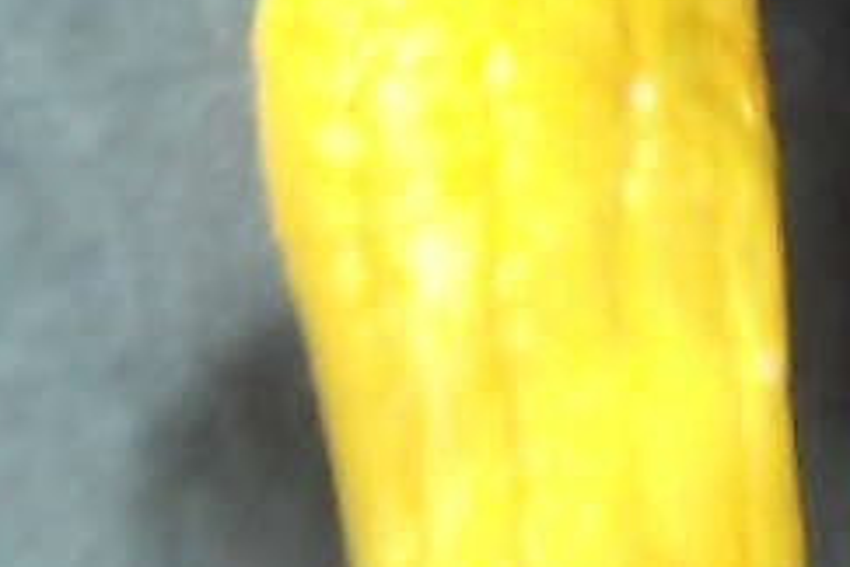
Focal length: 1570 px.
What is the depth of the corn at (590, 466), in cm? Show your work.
True size ≈ 3.6 cm
Endpoints: (338, 501), (792, 439)
Apparent size = √((792 - 338)² + (501 - 439)²) = 458 px
Distance = focal length × true size / apparent size = 1570 × 3.6 / 458 = 12.3 cm
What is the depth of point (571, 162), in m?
0.11
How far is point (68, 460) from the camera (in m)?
0.17
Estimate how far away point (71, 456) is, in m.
0.16
